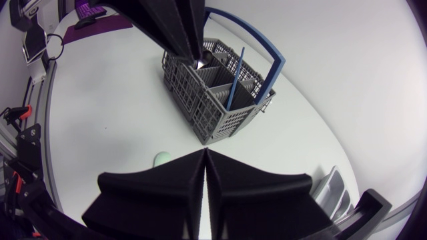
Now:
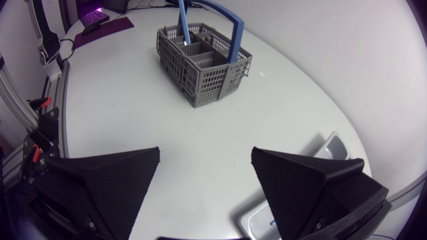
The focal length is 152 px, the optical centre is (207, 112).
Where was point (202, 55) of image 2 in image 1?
[222, 86]
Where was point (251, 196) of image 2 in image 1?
hidden
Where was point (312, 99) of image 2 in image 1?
[314, 132]
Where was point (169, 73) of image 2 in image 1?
[175, 96]
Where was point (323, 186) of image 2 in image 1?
on the gripper
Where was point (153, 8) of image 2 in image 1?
hidden
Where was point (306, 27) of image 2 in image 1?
[317, 55]
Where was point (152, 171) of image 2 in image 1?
on the gripper
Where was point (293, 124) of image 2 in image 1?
[298, 160]
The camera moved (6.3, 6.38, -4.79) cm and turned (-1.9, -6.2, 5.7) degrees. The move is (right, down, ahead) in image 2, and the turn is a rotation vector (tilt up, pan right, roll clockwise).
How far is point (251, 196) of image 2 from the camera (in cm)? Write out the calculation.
Match in image 1: hidden, so can't triangulate
Depth by eye: about 25.1 cm
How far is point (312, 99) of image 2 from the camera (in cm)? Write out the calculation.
Match in image 1: (314, 132)
Lens distortion: too large to triangulate
Depth by eye: about 46.6 cm
